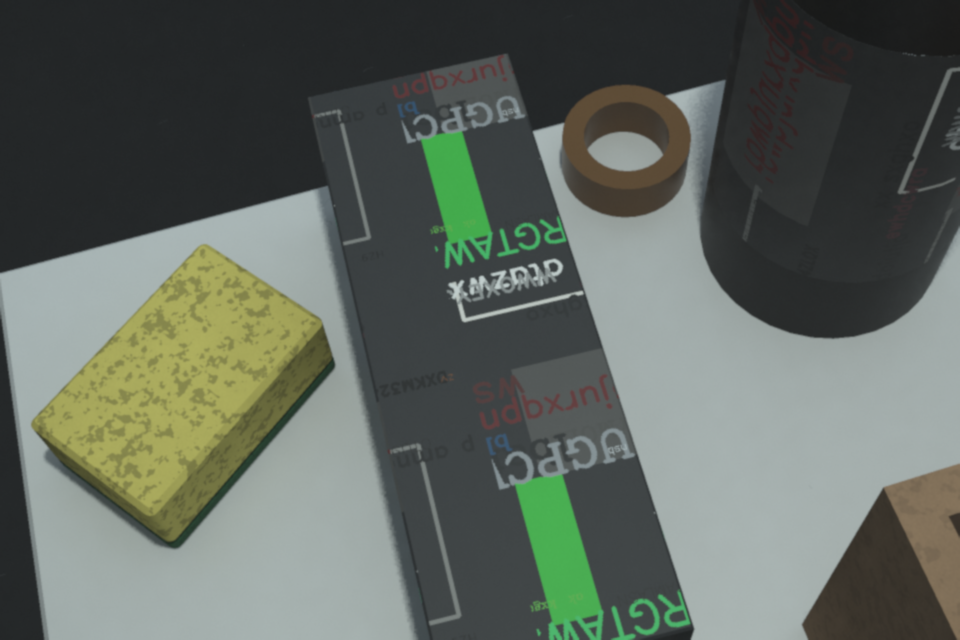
With the surface at (930, 479) set to zero depth, the surface at (106, 618) sits at 11.7 cm.
The picture puts the sponge at (187, 393) at a depth of 43.9 cm.
Between the surface at (11, 624) and the surface at (406, 511), the one that comes first in depth is the surface at (406, 511).
The direct distance between the surface at (930, 479) and the sponge at (187, 393) works out to 23.7 cm.
Measured from the camera, the surface at (55, 372) is 48.5 cm away.
